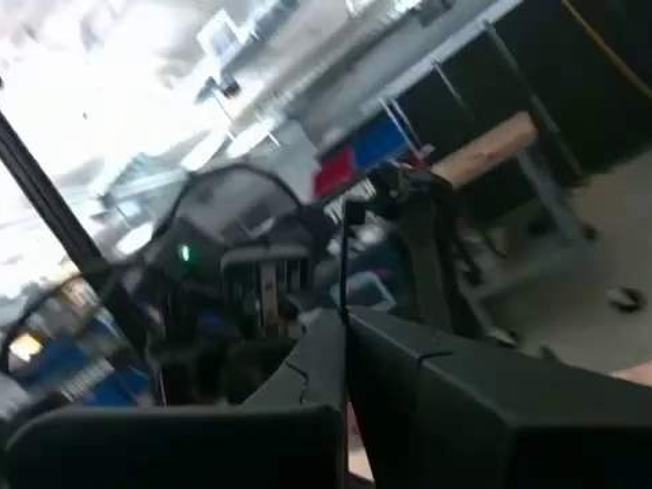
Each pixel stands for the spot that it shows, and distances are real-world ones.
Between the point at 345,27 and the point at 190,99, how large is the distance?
1.691 metres

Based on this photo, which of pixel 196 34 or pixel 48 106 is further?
pixel 196 34

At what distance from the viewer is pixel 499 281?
2314 mm

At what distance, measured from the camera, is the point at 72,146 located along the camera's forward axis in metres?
3.601

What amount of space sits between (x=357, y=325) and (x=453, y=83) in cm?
436.4

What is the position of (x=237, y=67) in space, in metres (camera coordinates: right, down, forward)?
(-0.802, -1.590, 3.912)

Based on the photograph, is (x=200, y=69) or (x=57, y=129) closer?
(x=57, y=129)

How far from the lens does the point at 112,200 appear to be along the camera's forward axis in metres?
3.777

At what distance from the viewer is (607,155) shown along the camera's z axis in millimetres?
3663

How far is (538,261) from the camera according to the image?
2.256 meters

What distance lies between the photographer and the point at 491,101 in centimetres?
392.7

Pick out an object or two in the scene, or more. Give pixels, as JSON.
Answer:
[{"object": "thin black zip tie", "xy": [344, 294]}]

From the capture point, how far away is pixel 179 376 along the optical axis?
0.980ft

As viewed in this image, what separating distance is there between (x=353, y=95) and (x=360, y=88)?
0.306 feet

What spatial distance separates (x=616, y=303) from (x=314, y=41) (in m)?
3.415

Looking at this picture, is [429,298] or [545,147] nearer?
[429,298]

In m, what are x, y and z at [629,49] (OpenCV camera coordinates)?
(2.327, -1.498, 3.493)

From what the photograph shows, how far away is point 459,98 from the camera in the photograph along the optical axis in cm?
402.7
